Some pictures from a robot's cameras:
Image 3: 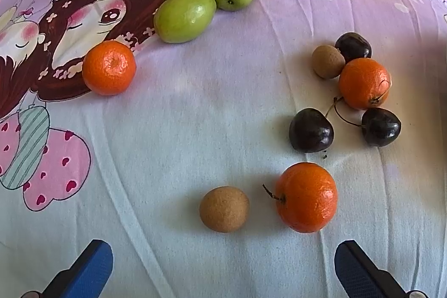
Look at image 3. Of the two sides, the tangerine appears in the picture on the left.
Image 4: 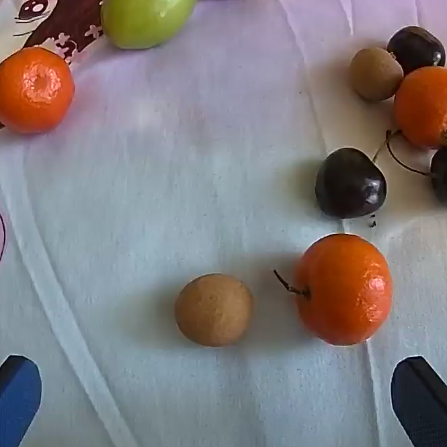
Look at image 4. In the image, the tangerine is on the left.
